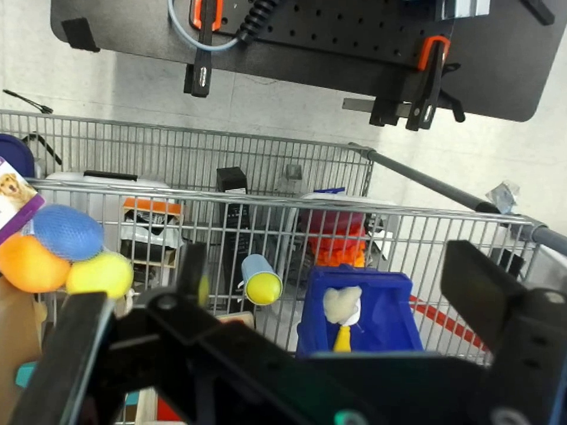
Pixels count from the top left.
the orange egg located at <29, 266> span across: 0.06 metres
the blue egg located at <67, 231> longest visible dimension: 0.08 metres
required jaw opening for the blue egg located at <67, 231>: 0.06 metres
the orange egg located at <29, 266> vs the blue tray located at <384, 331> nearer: the orange egg
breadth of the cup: 0.05 metres
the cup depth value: 0.55 metres
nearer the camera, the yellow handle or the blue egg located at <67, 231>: the blue egg
